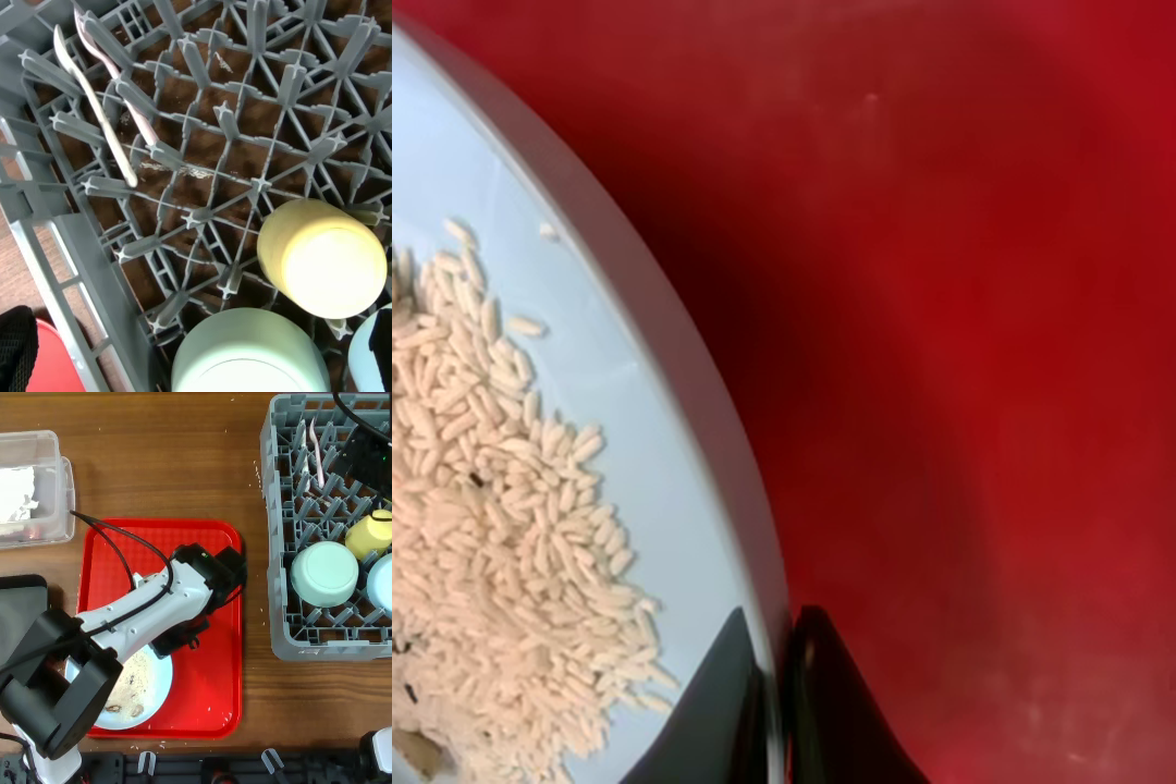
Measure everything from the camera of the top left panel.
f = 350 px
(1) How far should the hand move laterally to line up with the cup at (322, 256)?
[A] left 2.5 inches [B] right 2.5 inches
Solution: B
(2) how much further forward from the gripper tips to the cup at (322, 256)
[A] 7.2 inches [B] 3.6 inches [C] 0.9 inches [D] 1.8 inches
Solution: B
